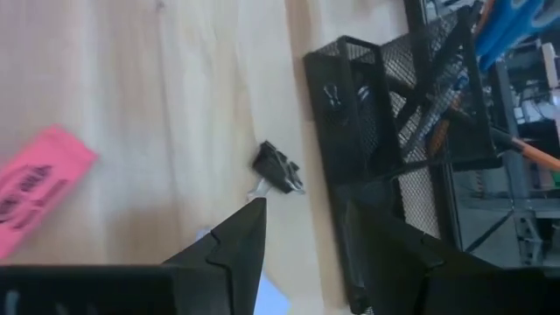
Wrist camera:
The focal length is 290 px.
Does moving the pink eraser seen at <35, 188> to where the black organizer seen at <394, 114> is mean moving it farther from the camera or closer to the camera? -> farther
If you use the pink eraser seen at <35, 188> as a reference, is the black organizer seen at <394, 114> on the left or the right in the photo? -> right
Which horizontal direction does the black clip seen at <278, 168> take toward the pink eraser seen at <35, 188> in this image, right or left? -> left
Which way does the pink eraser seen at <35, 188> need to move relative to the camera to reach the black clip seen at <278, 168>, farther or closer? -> farther
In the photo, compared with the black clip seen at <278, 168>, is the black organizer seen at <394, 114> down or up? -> up
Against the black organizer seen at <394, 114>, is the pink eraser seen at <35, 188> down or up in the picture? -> down
